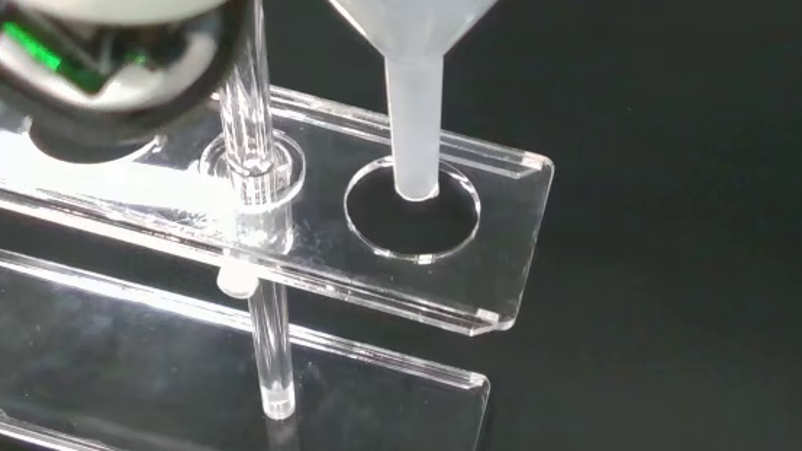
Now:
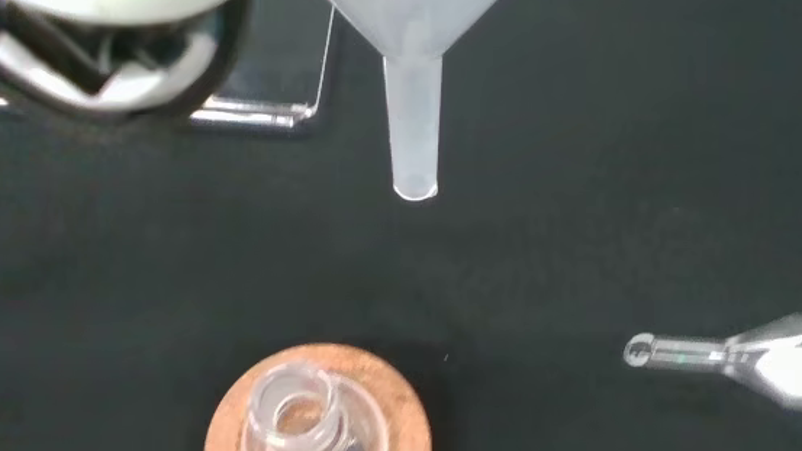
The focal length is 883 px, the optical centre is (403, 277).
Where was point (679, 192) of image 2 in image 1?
out of view
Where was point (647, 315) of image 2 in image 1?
out of view
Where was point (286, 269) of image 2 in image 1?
out of view
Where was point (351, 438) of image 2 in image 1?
out of view
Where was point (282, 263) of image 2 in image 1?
out of view
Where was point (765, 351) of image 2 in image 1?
out of view
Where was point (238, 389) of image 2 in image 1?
out of view
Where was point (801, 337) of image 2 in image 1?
out of view
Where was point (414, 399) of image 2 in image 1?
out of view
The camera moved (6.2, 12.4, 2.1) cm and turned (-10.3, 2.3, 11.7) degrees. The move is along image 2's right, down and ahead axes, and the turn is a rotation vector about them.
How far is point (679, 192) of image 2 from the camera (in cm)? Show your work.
Match in image 1: out of view, so can't triangulate
Depth by eye ≈ 38.0 cm
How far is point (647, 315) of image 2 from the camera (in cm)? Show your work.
Match in image 1: out of view, so can't triangulate
Depth by eye ≈ 35.6 cm
